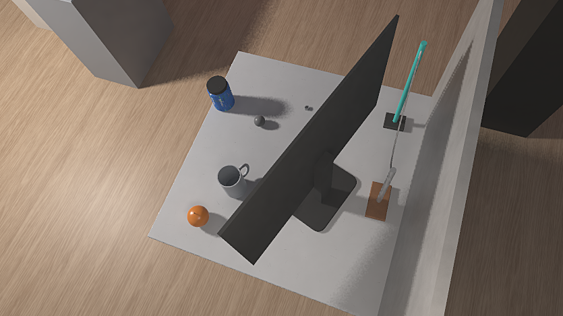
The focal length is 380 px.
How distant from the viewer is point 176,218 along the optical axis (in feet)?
4.032

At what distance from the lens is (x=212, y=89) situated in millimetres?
1271

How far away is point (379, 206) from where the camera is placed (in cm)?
116.8

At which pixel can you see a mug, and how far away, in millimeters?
(231,178), 1261 millimeters

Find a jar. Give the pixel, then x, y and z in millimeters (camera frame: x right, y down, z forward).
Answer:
(220, 93), at (-205, -219, 1274)

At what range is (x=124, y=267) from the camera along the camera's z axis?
5.878 feet

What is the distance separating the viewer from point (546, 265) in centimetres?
162.5

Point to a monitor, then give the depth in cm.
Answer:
(312, 161), 92.3 cm

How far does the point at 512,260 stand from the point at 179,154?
1662 mm

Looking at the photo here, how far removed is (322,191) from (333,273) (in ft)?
0.820

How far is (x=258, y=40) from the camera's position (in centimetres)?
227.0

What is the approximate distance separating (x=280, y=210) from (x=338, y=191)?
327 millimetres

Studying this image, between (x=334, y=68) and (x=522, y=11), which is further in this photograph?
(x=334, y=68)

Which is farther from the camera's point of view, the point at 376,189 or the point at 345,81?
the point at 376,189

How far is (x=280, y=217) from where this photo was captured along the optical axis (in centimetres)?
97.4

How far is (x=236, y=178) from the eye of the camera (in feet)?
4.138

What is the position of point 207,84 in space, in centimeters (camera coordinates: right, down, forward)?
(-25.2, -25.0, 128.2)

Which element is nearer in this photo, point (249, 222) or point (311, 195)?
point (249, 222)

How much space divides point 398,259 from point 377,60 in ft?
1.668

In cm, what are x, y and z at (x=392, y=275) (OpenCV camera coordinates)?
(29.6, 31.6, 100.9)
